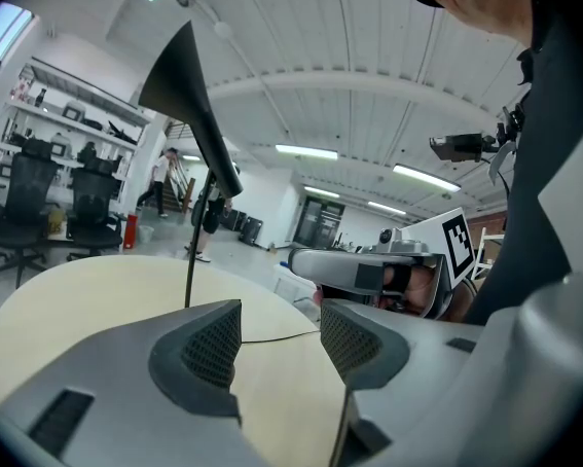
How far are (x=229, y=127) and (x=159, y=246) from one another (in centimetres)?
297.9

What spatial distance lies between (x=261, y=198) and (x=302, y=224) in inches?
65.66

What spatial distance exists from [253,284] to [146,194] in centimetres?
440.9

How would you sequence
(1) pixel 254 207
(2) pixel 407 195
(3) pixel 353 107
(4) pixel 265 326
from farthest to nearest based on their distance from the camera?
(1) pixel 254 207 → (2) pixel 407 195 → (3) pixel 353 107 → (4) pixel 265 326

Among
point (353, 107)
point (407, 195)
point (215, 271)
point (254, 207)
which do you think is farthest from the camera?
point (254, 207)

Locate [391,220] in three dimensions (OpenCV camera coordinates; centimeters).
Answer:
(355.6, -42.9, 505.8)

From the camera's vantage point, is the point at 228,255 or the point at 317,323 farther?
the point at 228,255

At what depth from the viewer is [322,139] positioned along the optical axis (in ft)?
8.880

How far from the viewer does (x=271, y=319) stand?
542 mm

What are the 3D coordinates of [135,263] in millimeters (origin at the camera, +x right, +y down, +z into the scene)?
(-655, 138, 467)

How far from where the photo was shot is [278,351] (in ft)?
1.290

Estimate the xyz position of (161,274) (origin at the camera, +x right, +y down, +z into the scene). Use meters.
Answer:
(-0.531, 0.176, 0.509)

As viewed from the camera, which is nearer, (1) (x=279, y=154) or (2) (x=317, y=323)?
(2) (x=317, y=323)

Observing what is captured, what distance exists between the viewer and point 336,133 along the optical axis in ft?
7.796

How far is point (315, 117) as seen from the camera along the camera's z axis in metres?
2.143

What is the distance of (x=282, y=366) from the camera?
1.117 feet

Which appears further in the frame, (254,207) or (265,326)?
(254,207)

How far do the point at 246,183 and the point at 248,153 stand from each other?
1.248 metres

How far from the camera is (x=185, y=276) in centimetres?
58.2

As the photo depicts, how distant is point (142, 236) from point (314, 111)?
3.459m

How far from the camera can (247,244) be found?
4878 mm

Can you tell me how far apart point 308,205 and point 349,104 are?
12.212 feet

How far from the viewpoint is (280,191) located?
15.600 feet
